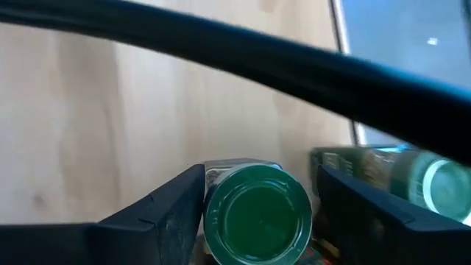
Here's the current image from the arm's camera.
### Are the gripper's fingertips right or left of the green-lidded spice jar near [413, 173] from this viewpoint?
Left

### I need the lid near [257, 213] at the green-lidded spice jar. Do I move it left or right in the picture?
Right

### To reach the lid, which vertical direction in the picture must the green-lidded spice jar travel?
Down

